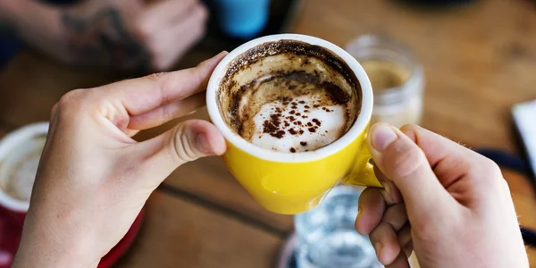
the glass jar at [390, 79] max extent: 7.7 centimeters
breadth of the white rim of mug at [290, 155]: 8.9 centimeters
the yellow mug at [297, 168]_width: 9.2 centimeters
